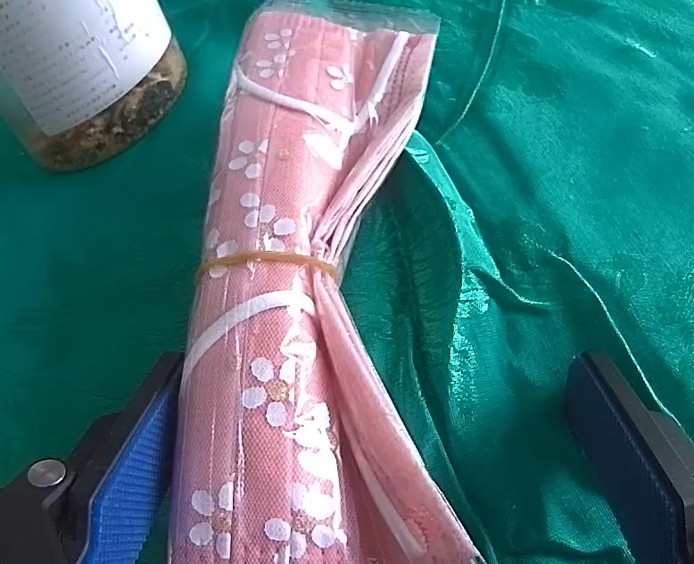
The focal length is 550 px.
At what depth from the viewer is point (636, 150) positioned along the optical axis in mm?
149

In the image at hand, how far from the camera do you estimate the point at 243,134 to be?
0.13 meters

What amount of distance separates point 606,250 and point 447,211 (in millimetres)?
44

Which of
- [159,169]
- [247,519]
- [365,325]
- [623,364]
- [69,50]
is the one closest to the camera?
[247,519]

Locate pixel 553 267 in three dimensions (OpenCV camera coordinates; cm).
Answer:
(5.2, -0.3, 13.4)

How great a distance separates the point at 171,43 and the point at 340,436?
7.09 inches

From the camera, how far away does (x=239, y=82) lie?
148mm

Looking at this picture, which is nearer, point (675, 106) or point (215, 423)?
point (215, 423)

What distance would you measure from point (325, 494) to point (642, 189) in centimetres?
11.9

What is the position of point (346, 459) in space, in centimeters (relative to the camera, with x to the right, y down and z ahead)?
(0.0, 3.2, 9.7)

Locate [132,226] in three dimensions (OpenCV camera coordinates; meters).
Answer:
(-0.072, -0.017, 0.175)

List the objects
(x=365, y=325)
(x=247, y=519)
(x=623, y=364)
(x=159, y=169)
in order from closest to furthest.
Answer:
(x=247, y=519)
(x=623, y=364)
(x=365, y=325)
(x=159, y=169)

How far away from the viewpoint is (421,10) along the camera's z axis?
208 millimetres

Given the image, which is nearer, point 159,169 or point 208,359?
point 208,359

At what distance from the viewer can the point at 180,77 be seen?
21.1cm

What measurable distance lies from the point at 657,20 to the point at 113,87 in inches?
8.56

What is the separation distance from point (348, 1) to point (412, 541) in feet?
0.71

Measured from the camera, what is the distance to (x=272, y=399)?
9.8 centimetres

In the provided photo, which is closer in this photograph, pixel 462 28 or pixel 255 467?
pixel 255 467

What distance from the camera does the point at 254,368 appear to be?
10.1cm

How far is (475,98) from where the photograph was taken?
17.3cm

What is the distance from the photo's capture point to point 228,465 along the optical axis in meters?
0.09

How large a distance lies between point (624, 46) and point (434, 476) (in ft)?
0.55
